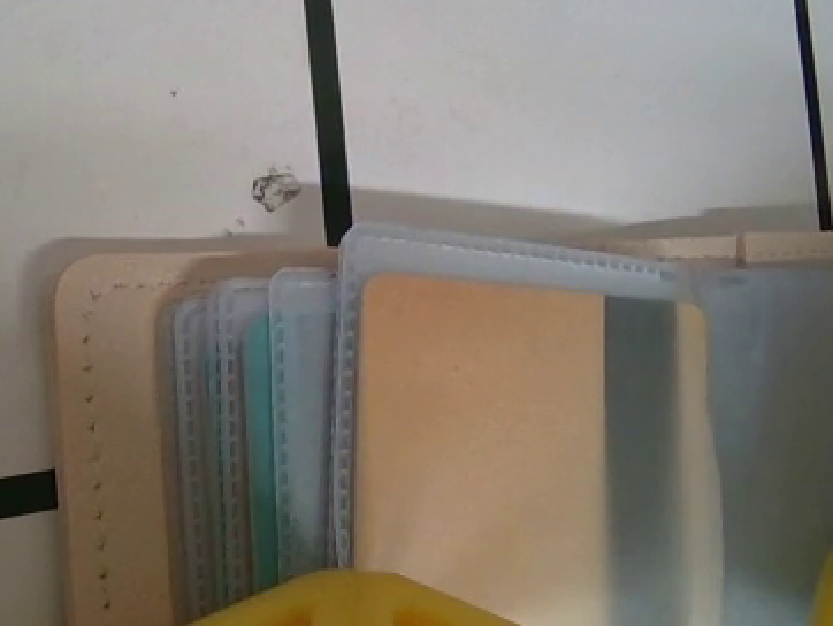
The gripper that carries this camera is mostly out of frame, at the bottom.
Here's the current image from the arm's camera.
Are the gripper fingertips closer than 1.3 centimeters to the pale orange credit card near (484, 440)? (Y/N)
N
